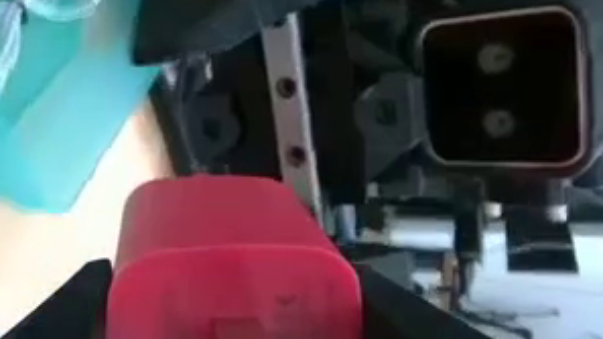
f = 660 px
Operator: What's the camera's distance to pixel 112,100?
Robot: 37.4 centimetres
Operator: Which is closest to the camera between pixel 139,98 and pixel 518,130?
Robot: pixel 518,130
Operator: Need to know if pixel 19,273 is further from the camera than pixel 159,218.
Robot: yes
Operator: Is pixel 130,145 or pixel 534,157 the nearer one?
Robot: pixel 534,157
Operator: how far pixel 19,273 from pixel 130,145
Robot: 15.2 centimetres
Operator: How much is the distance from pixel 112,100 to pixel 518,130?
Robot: 24.7 centimetres
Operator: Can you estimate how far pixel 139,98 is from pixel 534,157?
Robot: 24.3 centimetres
